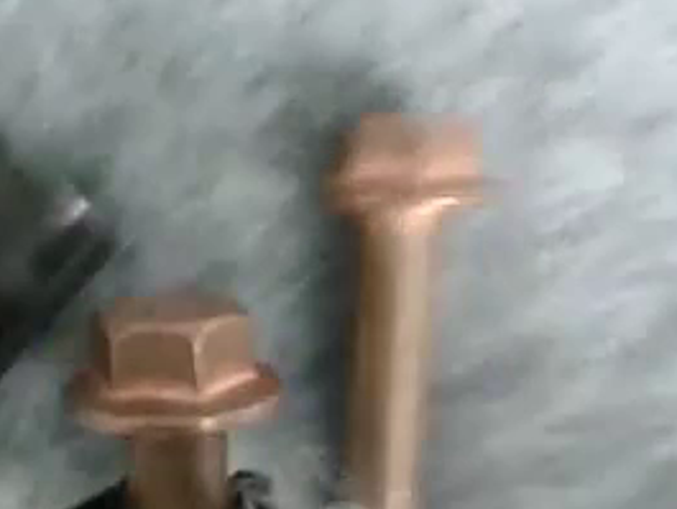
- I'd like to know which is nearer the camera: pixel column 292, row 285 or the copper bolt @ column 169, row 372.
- Between pixel column 292, row 285 and the copper bolt @ column 169, row 372, the one more in the foreground is the copper bolt @ column 169, row 372.
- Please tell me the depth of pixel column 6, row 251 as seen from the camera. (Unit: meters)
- From where the picture was taken, pixel column 6, row 251 is about 0.112 meters away.
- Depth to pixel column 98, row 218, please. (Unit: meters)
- Along the camera's viewing axis, pixel column 98, row 218 is 0.126 meters out.
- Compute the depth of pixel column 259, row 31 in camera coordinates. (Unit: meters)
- Measured from the camera, pixel column 259, row 31 is 0.130 meters away.
